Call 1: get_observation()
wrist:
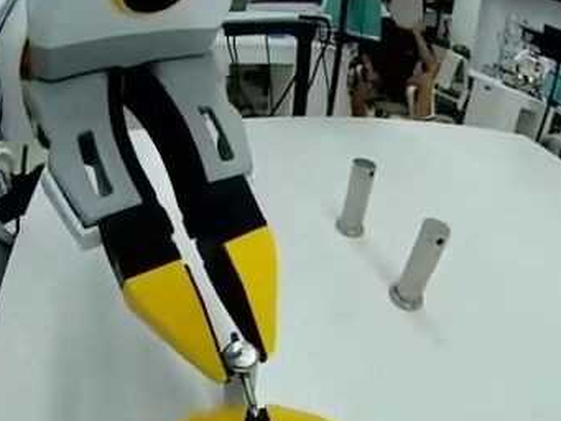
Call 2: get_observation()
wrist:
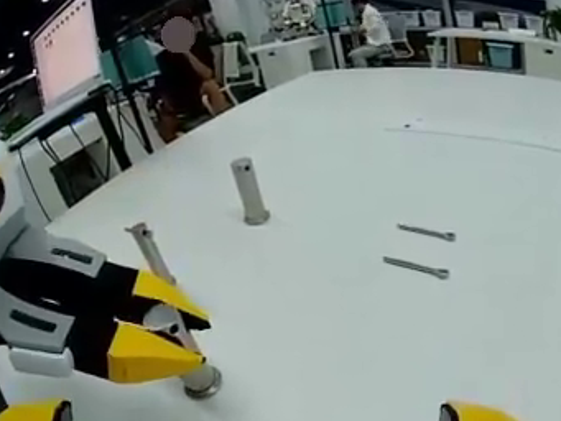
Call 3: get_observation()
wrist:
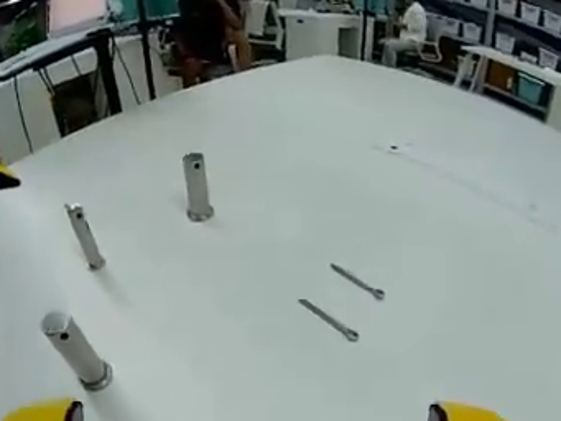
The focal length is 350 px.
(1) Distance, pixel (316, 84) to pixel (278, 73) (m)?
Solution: 0.133
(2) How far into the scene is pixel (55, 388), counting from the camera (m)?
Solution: 0.179
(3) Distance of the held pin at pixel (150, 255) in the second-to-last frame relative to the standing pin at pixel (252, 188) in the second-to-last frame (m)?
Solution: 0.117
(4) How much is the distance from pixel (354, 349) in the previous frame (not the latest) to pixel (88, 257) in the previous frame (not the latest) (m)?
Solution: 0.168
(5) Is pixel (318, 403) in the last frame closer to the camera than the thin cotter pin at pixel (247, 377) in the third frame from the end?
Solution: No.
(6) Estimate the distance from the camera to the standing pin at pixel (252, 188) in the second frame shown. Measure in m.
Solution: 0.332
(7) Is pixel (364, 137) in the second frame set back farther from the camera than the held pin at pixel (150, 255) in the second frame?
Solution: Yes.
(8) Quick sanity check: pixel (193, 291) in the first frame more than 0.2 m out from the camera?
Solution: No.
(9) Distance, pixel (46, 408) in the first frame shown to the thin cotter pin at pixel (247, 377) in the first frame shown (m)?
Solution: 0.121
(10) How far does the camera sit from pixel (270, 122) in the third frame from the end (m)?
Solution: 0.543
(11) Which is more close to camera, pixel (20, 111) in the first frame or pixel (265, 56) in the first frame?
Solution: pixel (20, 111) in the first frame
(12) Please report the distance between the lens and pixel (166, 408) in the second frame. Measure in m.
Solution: 0.180
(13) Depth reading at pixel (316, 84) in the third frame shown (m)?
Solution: 0.755
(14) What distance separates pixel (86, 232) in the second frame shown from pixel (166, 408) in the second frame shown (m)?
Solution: 0.339
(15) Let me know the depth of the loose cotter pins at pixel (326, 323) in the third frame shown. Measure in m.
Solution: 0.241
